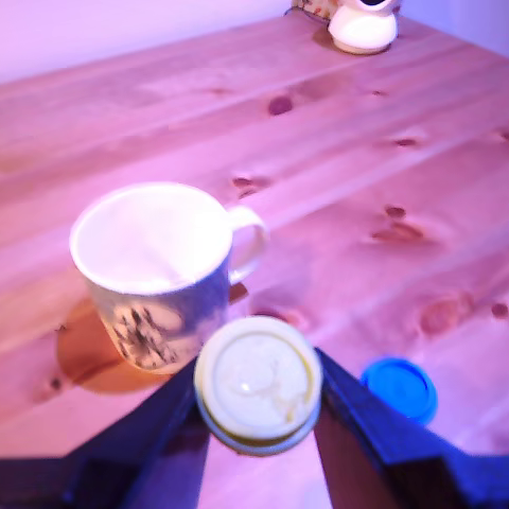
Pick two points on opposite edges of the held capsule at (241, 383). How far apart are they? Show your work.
Actual span ≈ 2.9 cm
Endpoints: (193, 380), (321, 390)
Span in the image = √((321 − 193)² + (390 − 380)²) = 128 px
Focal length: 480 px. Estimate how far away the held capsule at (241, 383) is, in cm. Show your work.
Depth = focal length × actual span ÷ span in the image = 480 × 2.9 ÷ 128 = 10.9 cm
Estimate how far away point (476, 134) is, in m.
0.466
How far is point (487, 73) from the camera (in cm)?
55.9
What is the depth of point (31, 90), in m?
0.535
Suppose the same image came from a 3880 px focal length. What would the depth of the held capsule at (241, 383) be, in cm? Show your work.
Depth = focal length × actual span ÷ span in the image = 3880 × 2.9 ÷ 128 = 87.9 cm
